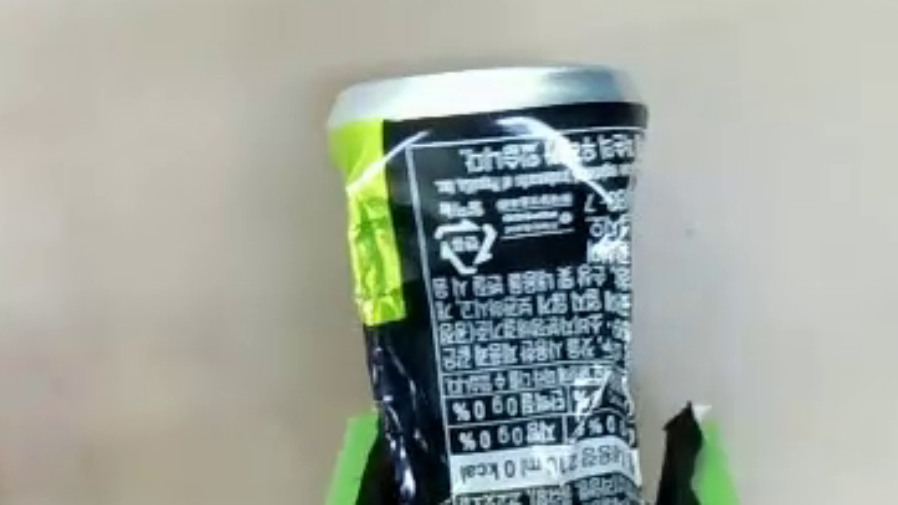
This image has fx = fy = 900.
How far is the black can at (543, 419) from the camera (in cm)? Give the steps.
Actual size ≈ 3.7 cm
Endpoints: (381, 431), (634, 413)
Size in the image = √((634 - 381)² + (431 - 413)²) = 254 px
Distance = focal length · actual size / size in the image = 900 · 3.7 / 254 = 13.1 cm
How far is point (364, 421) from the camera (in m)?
0.148
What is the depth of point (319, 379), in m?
0.163
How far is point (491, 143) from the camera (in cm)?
12.0
